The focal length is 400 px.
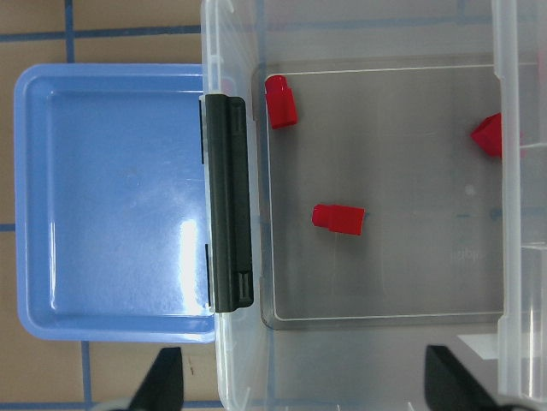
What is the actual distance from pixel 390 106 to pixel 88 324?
0.46 metres

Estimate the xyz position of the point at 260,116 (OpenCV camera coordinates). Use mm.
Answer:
(-21, -110, 487)

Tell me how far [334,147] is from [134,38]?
283 millimetres

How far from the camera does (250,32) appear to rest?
18.53 inches

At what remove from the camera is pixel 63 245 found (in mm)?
504

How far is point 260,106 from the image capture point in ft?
1.60

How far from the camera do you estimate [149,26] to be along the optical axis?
0.49 metres

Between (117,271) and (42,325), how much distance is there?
0.11 meters

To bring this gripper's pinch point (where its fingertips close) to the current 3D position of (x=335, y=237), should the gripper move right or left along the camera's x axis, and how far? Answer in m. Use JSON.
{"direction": "right", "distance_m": 0.061}

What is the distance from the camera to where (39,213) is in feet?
1.62

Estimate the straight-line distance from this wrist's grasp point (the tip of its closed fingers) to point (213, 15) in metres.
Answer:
0.28

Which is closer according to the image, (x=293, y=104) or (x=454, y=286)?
(x=293, y=104)

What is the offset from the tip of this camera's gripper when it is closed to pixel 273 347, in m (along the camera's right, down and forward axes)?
(-0.017, 0.120, 0.338)

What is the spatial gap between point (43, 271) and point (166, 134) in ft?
0.76

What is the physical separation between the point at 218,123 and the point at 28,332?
380mm

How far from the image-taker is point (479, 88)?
1.570 ft

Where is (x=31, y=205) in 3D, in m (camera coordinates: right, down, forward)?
(-0.302, 0.001, 0.484)

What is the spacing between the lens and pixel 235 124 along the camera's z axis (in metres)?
0.33

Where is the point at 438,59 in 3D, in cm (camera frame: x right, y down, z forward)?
(19.7, -17.7, 48.0)

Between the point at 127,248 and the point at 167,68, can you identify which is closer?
the point at 167,68

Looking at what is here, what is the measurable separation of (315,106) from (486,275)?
29.8cm

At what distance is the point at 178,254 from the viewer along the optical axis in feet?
1.65

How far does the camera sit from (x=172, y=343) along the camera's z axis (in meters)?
0.51

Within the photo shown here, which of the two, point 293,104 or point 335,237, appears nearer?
point 293,104

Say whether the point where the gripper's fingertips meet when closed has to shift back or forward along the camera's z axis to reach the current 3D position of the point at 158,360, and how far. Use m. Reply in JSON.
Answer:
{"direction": "back", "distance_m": 0.028}
